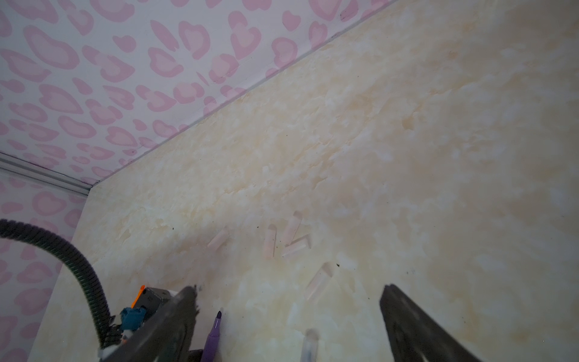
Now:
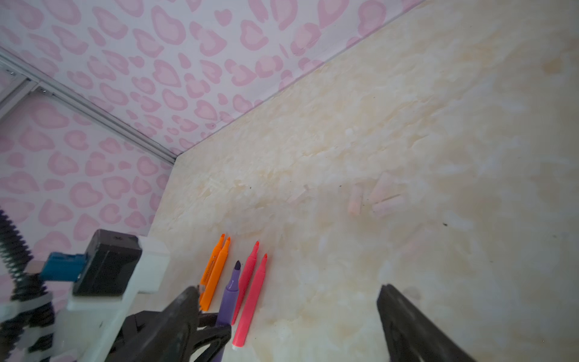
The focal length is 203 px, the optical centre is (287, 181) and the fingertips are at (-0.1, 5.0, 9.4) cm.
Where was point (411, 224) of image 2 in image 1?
[313, 266]
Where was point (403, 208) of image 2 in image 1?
[308, 250]
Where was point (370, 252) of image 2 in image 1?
[281, 295]
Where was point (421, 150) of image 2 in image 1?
[322, 192]
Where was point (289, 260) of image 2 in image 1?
[211, 310]
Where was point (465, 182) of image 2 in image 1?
[352, 225]
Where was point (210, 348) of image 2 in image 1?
out of view
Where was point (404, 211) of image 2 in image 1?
[308, 253]
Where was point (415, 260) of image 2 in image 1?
[316, 301]
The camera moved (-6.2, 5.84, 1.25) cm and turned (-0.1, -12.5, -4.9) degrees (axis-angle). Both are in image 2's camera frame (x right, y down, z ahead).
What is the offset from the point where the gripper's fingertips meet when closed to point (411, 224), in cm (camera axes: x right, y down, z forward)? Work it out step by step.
Match in image 1: (313, 266)
Lens distortion: small
With the camera's turn undone = (313, 266) rotated by (0.1, 12.5, 4.9) degrees = (352, 274)
Disparity in x = 352 - 411 = -59 px
Pixels from centre = 352 - 287 = 65 px
Depth = (focal length * move right - pixels from centre * move ahead) / disparity = (203 * (-6.2) - 65 * 1.25) / (-59) = (-1258.6 - 81.25) / (-59) = -1339.85 / (-59) = 22.7 cm
Right of the camera ~ 13.8 cm
Down from the camera ~ 4.5 cm
From the fingertips = (right, down, depth) - fingertips = (13.8, 4.5, 22.7) - (-0.1, 5.0, 9.4) = (13.9, -0.5, 13.3) cm
Would the fingertips close on that exact spot? no
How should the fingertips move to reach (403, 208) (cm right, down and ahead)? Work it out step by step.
Match in image 1: (308, 250)
Lens distortion: small
With the camera's turn undone = (308, 250) rotated by (0.1, 12.5, 4.9) degrees = (348, 256)
Disparity in x = 348 - 403 = -55 px
Pixels from centre = 348 - 287 = 61 px
Depth = (focal length * move right - pixels from centre * move ahead) / disparity = (203 * (-6.2) - 61 * 1.25) / (-55) = (-1258.6 - 76.25) / (-55) = -1334.85 / (-55) = 24.3 cm
Right of the camera ~ 13.9 cm
Down from the camera ~ 3.0 cm
From the fingertips = (right, down, depth) - fingertips = (13.9, 3.0, 24.3) - (-0.1, 5.0, 9.4) = (14.0, -2.0, 14.9) cm
Would the fingertips close on that exact spot? no
